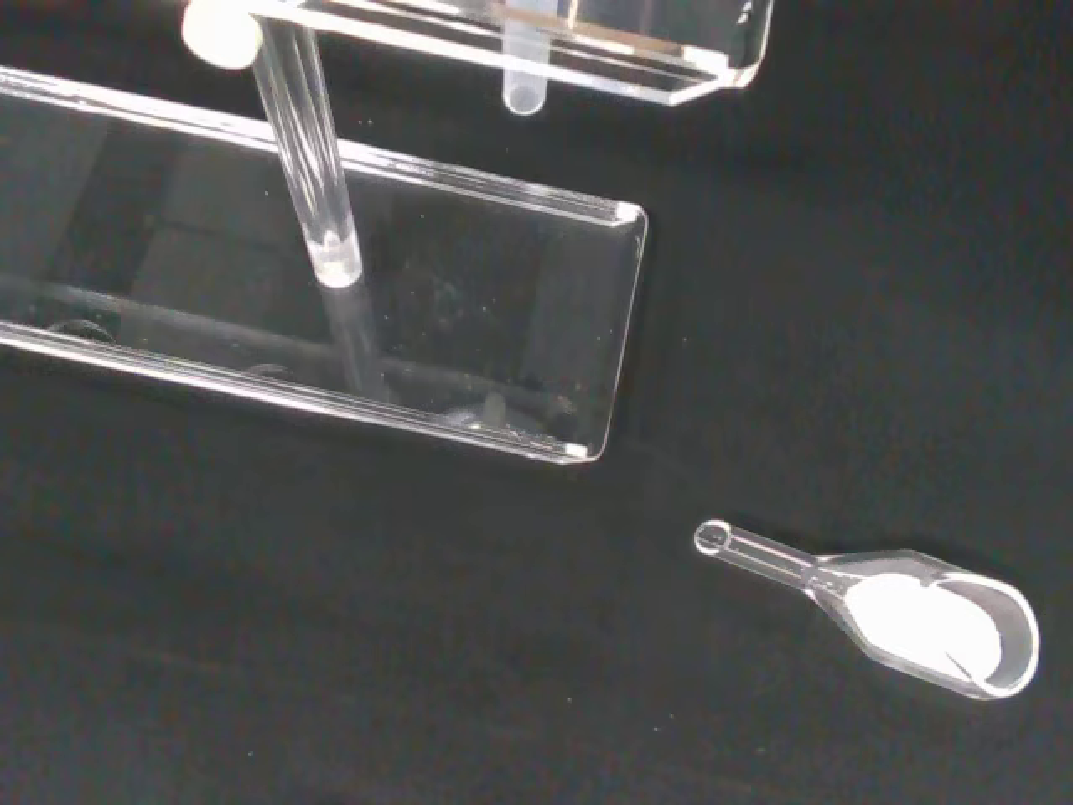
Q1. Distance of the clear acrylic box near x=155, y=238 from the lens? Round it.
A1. 35 cm

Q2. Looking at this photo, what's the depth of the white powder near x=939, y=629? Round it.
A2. 32 cm

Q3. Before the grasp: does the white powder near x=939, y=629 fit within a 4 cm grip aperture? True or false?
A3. True

